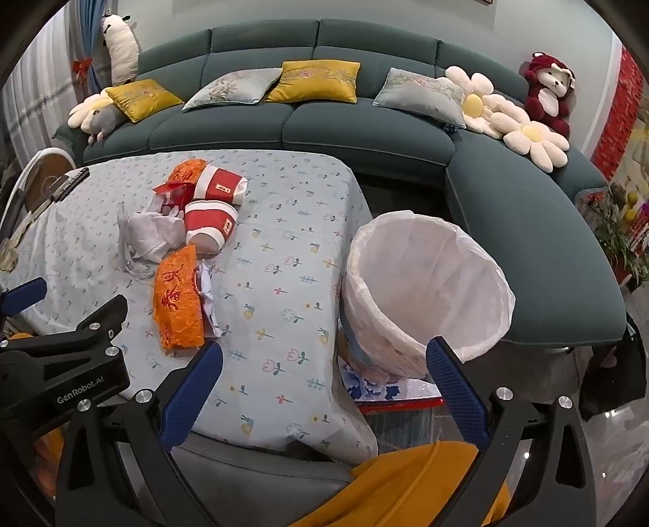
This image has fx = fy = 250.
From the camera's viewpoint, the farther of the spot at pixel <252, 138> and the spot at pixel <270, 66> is the spot at pixel <270, 66>.
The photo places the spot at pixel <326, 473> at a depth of 19.0 centimeters.
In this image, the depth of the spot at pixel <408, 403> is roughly 48.4 centimeters.
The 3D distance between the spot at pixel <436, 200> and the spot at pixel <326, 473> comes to 133.4 centimeters.
